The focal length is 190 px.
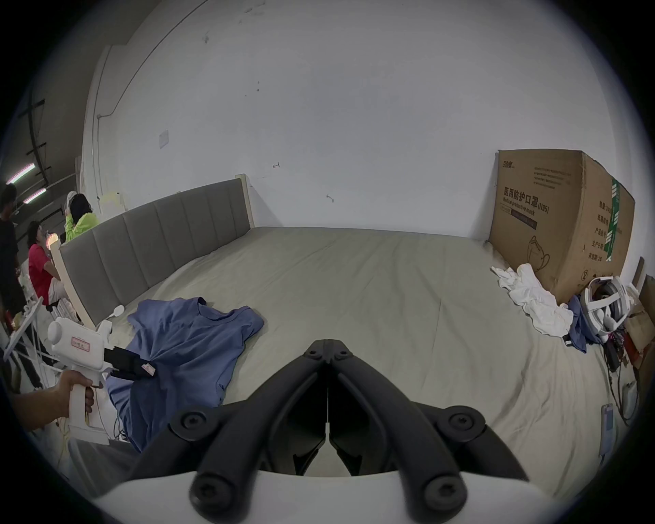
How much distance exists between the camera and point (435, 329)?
382 millimetres

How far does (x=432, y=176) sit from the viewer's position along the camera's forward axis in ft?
2.725

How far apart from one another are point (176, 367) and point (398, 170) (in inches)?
45.12

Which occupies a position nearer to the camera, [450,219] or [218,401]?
[218,401]

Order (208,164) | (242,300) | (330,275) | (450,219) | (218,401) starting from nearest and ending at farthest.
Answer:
(218,401), (242,300), (330,275), (450,219), (208,164)

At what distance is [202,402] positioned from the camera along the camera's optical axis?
246mm

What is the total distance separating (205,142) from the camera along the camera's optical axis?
112.5 centimetres

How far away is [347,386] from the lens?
6.9cm

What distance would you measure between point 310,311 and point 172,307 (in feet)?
1.475

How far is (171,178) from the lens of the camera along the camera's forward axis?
1403 mm

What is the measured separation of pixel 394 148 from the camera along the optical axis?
83.1 cm

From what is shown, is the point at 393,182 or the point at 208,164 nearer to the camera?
the point at 393,182

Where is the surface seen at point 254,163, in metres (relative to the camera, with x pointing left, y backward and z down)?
(0.480, -1.110, -0.650)

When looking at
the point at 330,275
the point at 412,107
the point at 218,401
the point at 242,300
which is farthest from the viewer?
the point at 412,107

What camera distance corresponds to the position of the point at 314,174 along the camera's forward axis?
1035mm

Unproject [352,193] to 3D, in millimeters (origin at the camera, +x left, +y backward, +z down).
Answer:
(-137, -1017, -379)

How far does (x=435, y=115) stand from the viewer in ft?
2.206

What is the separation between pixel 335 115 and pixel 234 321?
104.7 cm

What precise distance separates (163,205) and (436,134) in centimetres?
134.0

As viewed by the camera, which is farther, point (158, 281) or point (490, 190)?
point (490, 190)

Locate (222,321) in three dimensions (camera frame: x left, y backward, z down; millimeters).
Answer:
(278, -452, 155)

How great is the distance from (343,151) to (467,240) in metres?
0.804

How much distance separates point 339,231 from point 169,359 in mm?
933
